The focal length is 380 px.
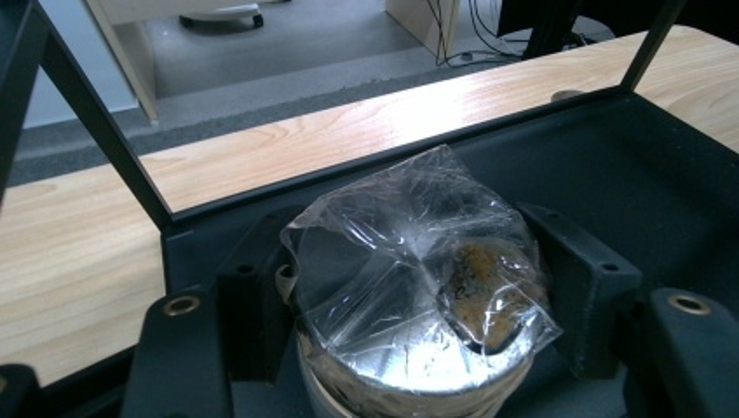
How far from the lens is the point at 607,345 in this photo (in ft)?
0.236

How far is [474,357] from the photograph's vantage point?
6.1 centimetres

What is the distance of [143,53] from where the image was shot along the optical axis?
1.612 metres

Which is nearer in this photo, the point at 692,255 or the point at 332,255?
the point at 332,255

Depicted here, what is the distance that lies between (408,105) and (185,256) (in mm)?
228

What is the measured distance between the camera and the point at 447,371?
2.37 inches

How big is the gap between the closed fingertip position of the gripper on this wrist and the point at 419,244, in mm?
40

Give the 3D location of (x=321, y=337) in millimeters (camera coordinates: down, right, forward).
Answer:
(22, -8, 65)

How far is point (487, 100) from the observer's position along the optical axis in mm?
353

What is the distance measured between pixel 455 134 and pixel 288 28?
81.40 inches

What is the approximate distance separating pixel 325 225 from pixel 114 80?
158.3 cm

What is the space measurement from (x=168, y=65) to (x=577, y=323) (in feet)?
6.912

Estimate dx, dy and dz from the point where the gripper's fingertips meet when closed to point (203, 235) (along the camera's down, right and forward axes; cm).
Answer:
(0.9, -11.4, 12.3)

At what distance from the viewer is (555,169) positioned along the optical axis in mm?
273

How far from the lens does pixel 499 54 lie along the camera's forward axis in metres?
1.783

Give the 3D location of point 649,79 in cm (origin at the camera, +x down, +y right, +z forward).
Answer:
(-13.1, 28.0, 37.5)

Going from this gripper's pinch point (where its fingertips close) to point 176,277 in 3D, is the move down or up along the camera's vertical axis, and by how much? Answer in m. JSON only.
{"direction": "down", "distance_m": 0.032}

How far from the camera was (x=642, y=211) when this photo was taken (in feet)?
0.810

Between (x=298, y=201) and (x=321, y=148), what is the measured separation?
0.075 metres

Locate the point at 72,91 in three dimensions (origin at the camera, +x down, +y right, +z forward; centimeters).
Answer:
(-5.8, -14.6, 18.4)

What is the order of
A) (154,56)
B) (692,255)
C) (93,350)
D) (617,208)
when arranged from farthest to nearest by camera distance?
(154,56), (617,208), (692,255), (93,350)

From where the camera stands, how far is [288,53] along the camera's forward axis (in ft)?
6.142

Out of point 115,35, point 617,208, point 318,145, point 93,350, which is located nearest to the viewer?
point 93,350

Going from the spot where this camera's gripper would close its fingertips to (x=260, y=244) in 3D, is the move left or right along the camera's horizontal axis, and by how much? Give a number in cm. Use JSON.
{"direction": "left", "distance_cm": 3.3}

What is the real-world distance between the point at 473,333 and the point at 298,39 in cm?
215.8

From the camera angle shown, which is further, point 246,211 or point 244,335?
point 246,211

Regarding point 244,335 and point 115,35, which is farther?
point 115,35
